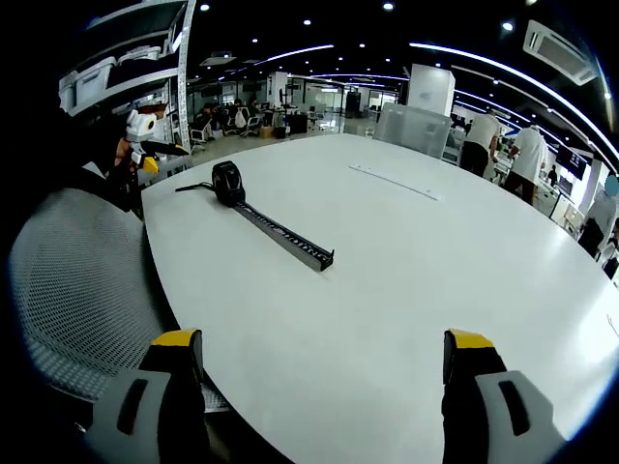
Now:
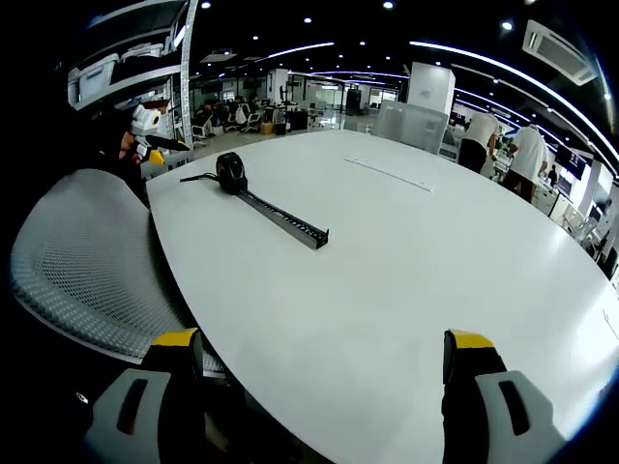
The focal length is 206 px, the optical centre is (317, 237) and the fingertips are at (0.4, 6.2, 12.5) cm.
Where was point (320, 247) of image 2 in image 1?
[324, 269]
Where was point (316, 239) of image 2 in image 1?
[320, 260]
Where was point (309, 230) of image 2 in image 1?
[313, 250]
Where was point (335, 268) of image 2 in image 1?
[339, 291]
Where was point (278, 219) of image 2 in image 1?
[278, 237]
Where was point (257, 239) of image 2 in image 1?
[256, 259]
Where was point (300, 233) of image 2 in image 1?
[302, 253]
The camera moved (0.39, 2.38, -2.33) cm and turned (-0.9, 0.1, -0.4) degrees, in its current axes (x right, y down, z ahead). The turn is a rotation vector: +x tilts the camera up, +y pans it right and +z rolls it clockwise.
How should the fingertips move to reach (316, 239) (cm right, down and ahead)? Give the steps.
In image 1: (320, 260)
Lens distortion: small
Without the rotation = (320, 260) rotated by (0.9, -0.1, 0.4) degrees = (319, 257)
Disparity in y = 257 - 239 = 18 px
Pixels from centre = 257 - 237 = 20 px
Depth = (focal length * move down - pixels from centre * move ahead) / disparity = (206 * 2.38 - 20 * (-2.33)) / 18 = (490.28 - (-46.6)) / 18 = 536.88 / 18 = 29.8 cm
Right of the camera = (x - centre x) * depth / focal length = (316 - 317) * 29.8 / 206 = -0.1 cm
Down from the camera = (y - centre y) * depth / focal length = (239 - 237) * 29.8 / 206 = 0.3 cm
From the fingertips = (right, down, depth) - fingertips = (-0.1, 0.3, 29.8) - (0.4, 6.2, 12.5) = (-0.5, -5.9, 17.3) cm
Between the fingers? no
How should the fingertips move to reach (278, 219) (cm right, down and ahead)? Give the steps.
In image 1: (278, 237)
Lens distortion: small
Without the rotation = (278, 237) rotated by (0.9, -0.1, 0.4) degrees = (278, 233)
Disparity in y = 233 - 219 = 14 px
Pixels from centre = 233 - 237 = -4 px
Depth = (focal length * move down - pixels from centre * move ahead) / disparity = (206 * 2.38 - (-4) * (-2.33)) / 14 = (490.28 - 9.32) / 14 = 480.96 / 14 = 34.4 cm
Right of the camera ~ -6.7 cm
Down from the camera ~ -3.0 cm
From the fingertips = (right, down, depth) - fingertips = (-6.7, -3.0, 34.4) - (0.4, 6.2, 12.5) = (-7.1, -9.2, 21.9) cm
Between the fingers? no
